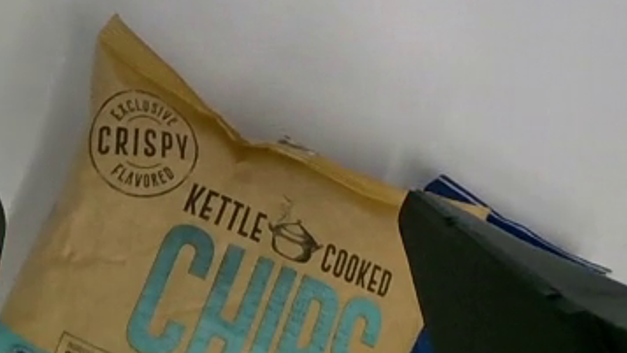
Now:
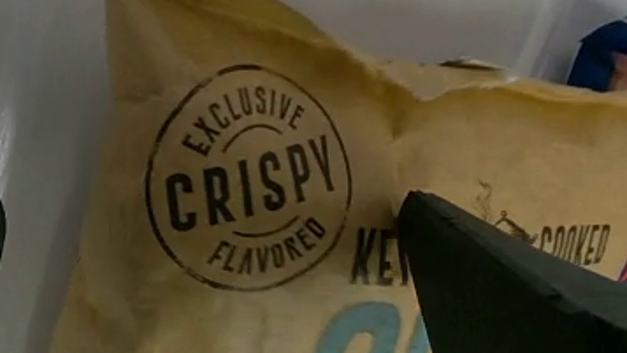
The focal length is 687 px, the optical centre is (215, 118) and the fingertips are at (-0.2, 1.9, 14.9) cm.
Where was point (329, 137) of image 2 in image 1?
[189, 137]
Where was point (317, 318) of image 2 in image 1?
[163, 225]
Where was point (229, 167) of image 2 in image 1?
[130, 129]
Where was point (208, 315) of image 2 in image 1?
[106, 203]
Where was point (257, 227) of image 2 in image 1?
[138, 162]
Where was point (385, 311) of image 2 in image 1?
[204, 237]
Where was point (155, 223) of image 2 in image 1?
[91, 148]
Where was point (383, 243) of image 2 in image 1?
[209, 196]
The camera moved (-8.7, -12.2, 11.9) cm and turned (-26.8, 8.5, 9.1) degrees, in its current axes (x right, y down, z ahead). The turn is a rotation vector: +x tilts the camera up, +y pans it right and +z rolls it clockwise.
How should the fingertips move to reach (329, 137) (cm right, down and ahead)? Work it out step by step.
Same point in image 1: (189, 137)
Lens distortion: small
With the camera's turn undone = (189, 137) rotated by (26.8, -8.5, -9.1) degrees = (52, -194)
Parallax in y = -194 - 137 = -331 px
Pixels from centre = -194 - 118 = -312 px
Depth = (focal length * move down - pixels from centre * move ahead) / parallax = (687 * (-12.2) - (-312) * 11.9) / (-331) = (-8381.4 - (-3712.8)) / (-331) = -4668.6 / (-331) = 14.1 cm
Right of the camera = (x - centre x) * depth / focal length = (329 - 215) * 14.1 / 687 = 2.3 cm
Down from the camera = (y - centre y) * depth / focal length = (137 - 118) * 14.1 / 687 = 0.4 cm
Offset = (right, down, depth) - fingertips = (2.3, 0.4, 14.1) - (-0.2, 1.9, 14.9) = (2.5, -1.5, -0.8) cm
Between the fingers? maybe
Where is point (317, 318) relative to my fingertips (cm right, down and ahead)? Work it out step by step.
Same point in image 1: (163, 225)
Lens distortion: small
With the camera's turn undone = (163, 225) rotated by (26.8, -8.5, -9.1) degrees = (45, -89)
Parallax in y = -89 - 318 = -407 px
Pixels from centre = -89 - 118 = -207 px
Depth = (focal length * move down - pixels from centre * move ahead) / parallax = (687 * (-12.2) - (-207) * 11.9) / (-407) = (-8381.4 - (-2463.3)) / (-407) = -5918.1 / (-407) = 14.5 cm
Right of the camera = (x - centre x) * depth / focal length = (317 - 215) * 14.5 / 687 = 2.2 cm
Down from the camera = (y - centre y) * depth / focal length = (318 - 118) * 14.5 / 687 = 4.2 cm
Offset = (right, down, depth) - fingertips = (2.2, 4.2, 14.5) - (-0.2, 1.9, 14.9) = (2.4, 2.3, -0.4) cm
Between the fingers? maybe
